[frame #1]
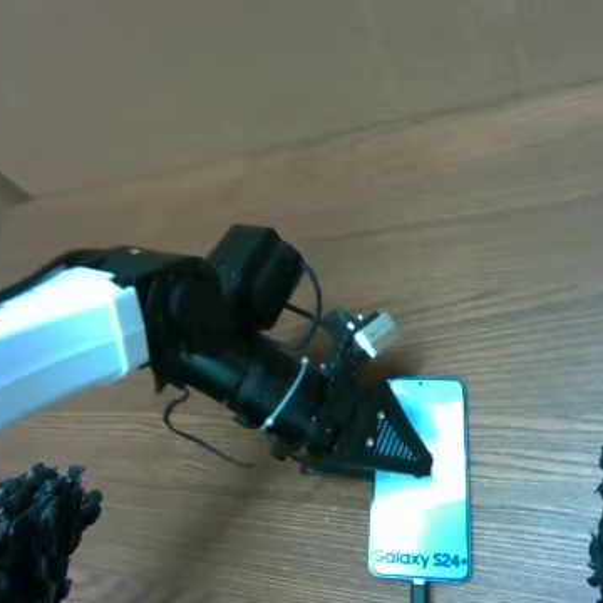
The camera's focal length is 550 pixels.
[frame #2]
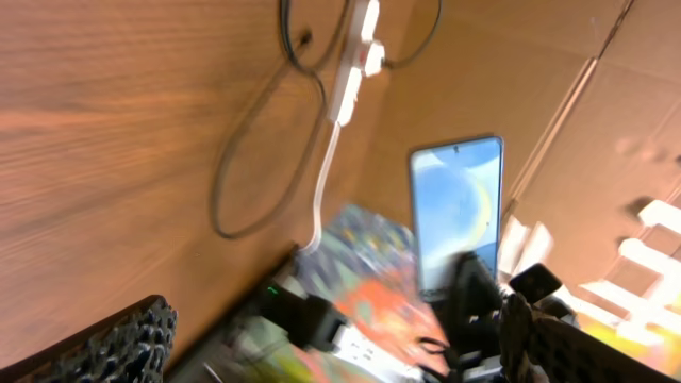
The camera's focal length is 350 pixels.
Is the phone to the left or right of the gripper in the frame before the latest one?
Right

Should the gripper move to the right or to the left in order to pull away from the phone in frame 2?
Left

